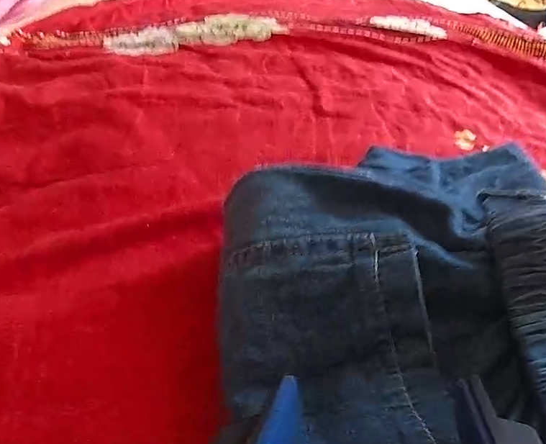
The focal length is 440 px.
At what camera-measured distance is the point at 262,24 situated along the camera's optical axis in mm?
475

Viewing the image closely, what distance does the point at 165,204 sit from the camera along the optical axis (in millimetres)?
233

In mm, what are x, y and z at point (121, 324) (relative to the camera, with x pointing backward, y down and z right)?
(-177, 41, -66)

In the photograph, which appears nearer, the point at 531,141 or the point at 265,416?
the point at 265,416

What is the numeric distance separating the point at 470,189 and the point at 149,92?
0.766 feet

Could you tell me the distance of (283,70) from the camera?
36.3cm

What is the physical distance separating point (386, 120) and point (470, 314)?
20.7 centimetres

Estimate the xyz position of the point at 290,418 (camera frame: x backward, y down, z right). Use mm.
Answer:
(-105, 50, 3)

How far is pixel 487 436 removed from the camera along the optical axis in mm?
77

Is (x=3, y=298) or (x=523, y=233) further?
(x=3, y=298)

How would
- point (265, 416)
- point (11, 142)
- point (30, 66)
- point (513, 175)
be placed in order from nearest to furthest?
1. point (265, 416)
2. point (513, 175)
3. point (11, 142)
4. point (30, 66)

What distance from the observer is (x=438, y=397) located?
122 mm

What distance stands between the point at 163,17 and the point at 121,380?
1.568 ft

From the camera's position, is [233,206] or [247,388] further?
[233,206]

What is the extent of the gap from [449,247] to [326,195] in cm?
5.3

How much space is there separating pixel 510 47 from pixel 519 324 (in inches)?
20.07

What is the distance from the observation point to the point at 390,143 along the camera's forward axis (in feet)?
0.950

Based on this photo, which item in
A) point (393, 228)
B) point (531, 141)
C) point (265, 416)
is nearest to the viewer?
point (265, 416)

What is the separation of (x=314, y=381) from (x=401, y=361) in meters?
0.029

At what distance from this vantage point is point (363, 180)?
0.174 metres

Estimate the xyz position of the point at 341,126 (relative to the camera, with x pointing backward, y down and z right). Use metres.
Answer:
(-0.299, -0.067, 0.045)

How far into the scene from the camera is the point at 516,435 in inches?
2.96

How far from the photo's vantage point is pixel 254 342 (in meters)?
0.146
